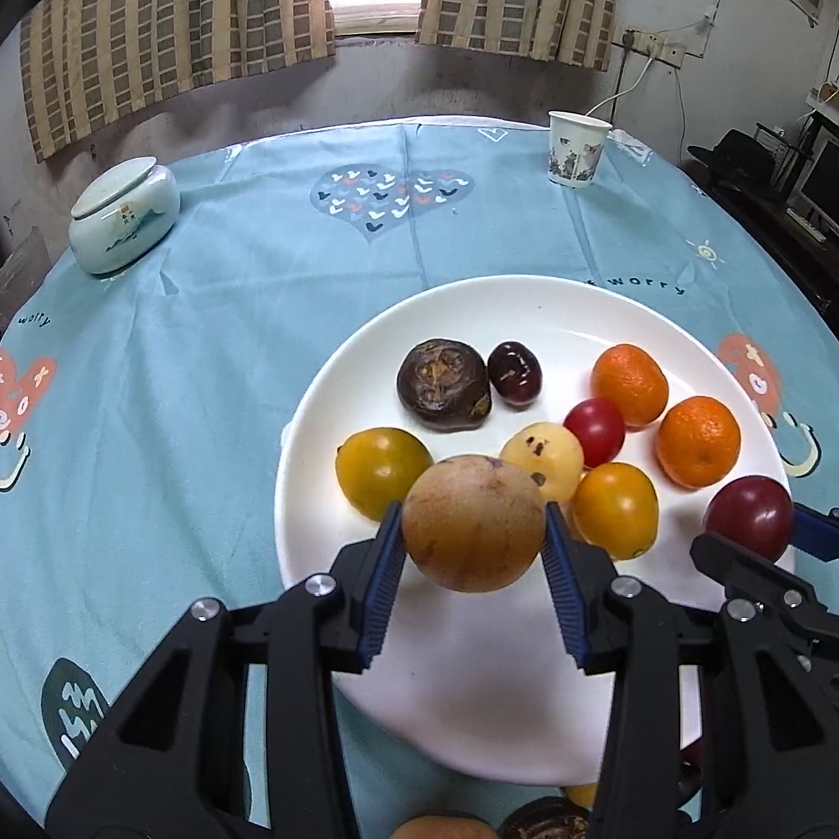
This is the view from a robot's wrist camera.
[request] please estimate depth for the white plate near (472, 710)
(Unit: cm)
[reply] Somewhere near 12.2 centimeters.
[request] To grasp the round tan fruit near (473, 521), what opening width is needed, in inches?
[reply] I'd put it at 1.5 inches.
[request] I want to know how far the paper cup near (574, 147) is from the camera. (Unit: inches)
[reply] 13.8 inches from the camera.
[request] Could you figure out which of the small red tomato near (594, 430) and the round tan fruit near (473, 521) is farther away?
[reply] The farther one is the small red tomato.
